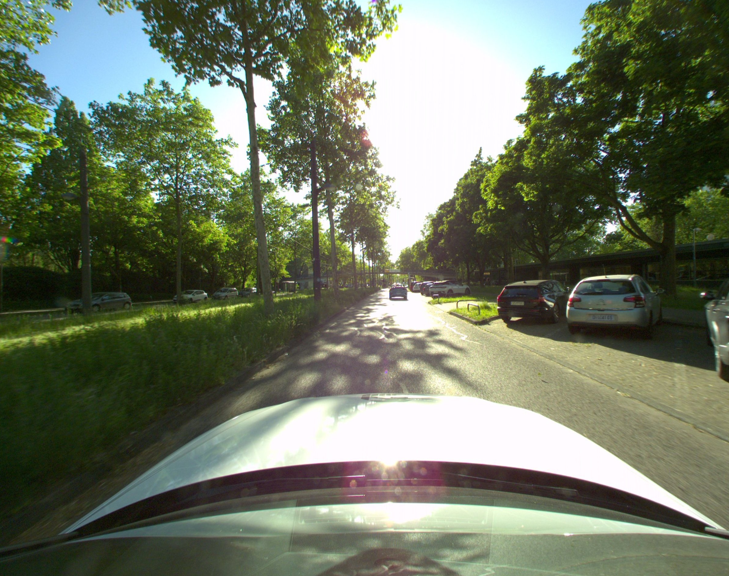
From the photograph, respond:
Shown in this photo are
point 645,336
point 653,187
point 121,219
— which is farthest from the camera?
point 121,219

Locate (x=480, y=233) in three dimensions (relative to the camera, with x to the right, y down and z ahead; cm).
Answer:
(1032, -479, 2540)

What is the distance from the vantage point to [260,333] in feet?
21.2

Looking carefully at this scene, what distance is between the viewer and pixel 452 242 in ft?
102

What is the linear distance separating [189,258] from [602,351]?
40570 mm

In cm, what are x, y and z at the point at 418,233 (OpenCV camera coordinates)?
(1260, -1254, 6792)

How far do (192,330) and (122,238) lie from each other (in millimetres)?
29923

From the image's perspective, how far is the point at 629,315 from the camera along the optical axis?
6496mm

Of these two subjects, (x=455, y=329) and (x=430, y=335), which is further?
(x=455, y=329)

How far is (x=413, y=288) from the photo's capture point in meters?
47.5

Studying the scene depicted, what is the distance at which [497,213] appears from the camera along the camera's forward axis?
21839mm

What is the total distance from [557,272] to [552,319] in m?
50.7

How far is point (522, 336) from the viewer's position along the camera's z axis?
309 inches

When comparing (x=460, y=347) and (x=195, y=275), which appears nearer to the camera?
(x=460, y=347)

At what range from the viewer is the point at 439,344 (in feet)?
24.2

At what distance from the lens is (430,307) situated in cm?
1878

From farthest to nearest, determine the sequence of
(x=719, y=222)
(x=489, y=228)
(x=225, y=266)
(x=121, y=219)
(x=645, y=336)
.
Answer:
(x=225, y=266) > (x=719, y=222) > (x=121, y=219) > (x=489, y=228) > (x=645, y=336)

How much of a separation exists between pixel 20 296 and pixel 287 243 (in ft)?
87.3

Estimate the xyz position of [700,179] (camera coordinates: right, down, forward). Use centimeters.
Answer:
(922, -291, 747)

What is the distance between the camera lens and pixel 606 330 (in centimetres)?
769

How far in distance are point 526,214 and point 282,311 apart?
20.4 meters

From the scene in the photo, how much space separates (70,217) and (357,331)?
33670 millimetres
